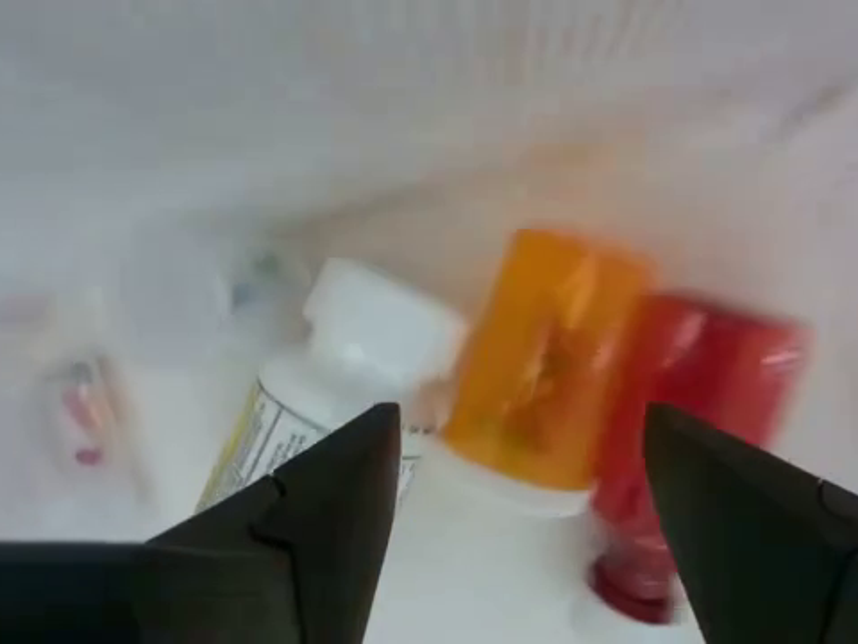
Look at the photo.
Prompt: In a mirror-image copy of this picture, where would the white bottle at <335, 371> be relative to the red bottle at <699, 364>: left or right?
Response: Right.

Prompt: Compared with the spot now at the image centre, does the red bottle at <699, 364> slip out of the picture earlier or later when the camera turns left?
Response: Earlier.

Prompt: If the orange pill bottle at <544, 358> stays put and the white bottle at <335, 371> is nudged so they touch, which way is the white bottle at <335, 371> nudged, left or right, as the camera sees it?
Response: Right.

